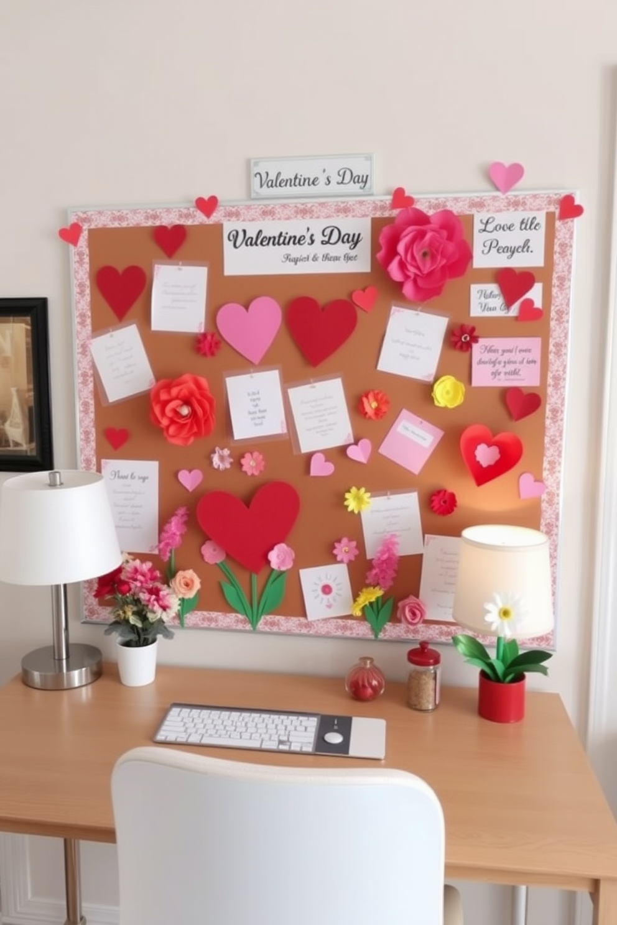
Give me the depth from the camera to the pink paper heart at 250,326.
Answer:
It's about 2464 millimeters away.
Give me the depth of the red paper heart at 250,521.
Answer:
It's about 2506 millimeters away.
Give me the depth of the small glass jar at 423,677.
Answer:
It's about 2347 millimeters away.
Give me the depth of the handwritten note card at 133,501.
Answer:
It's about 2563 millimeters away.
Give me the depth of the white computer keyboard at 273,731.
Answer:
It's about 2257 millimeters away.
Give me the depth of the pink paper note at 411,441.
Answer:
It's about 2438 millimeters away.
